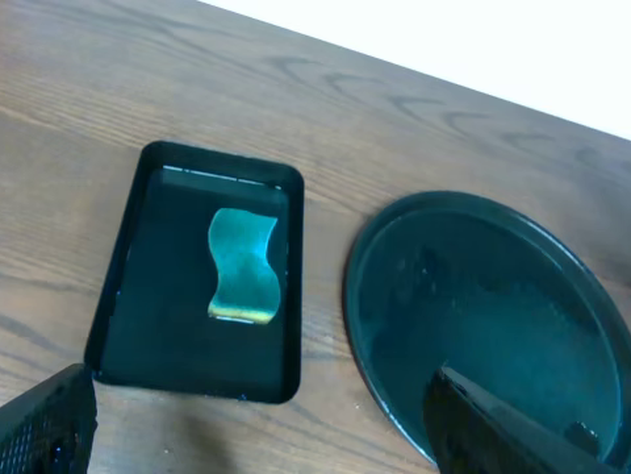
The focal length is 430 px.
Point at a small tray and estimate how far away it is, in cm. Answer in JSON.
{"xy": [162, 348], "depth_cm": 40.6}
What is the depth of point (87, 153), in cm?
50.5
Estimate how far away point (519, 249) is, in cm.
56.5
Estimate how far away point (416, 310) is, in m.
0.485
